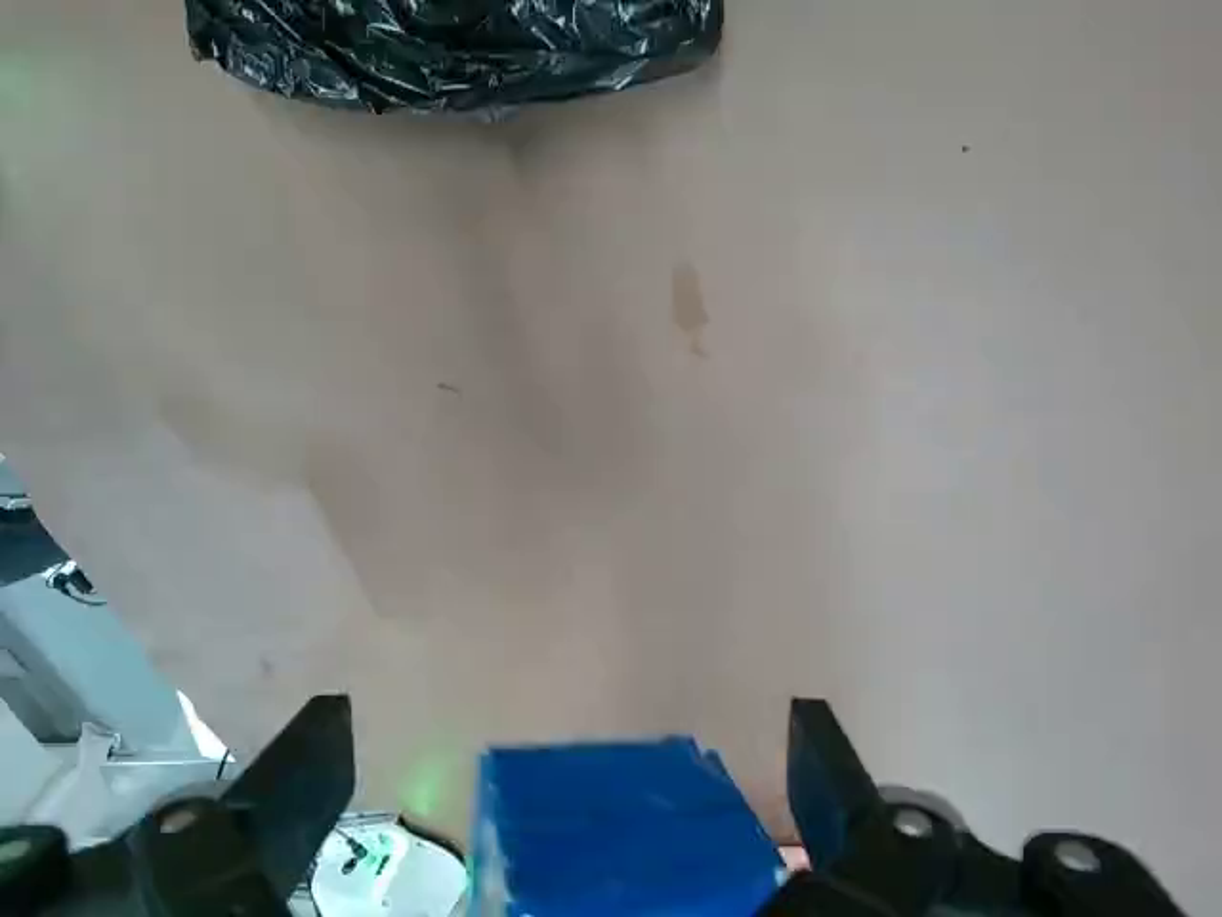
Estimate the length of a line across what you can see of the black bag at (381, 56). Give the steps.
Actual span ≈ 29.0 cm
Opposite edges: (197, 56), (709, 56)
Span in the image = 709 - 197 = 512 px
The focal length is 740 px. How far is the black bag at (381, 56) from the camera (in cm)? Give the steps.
Distance = focal length · actual span / span in the image = 740 · 29.0 / 512 = 41.9 cm
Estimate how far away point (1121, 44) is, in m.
0.401
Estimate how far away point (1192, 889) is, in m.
0.757
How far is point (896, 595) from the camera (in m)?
0.627
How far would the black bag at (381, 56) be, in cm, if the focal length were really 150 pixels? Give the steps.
Distance = focal length · actual span / span in the image = 150 · 29.0 / 512 = 8.5 cm
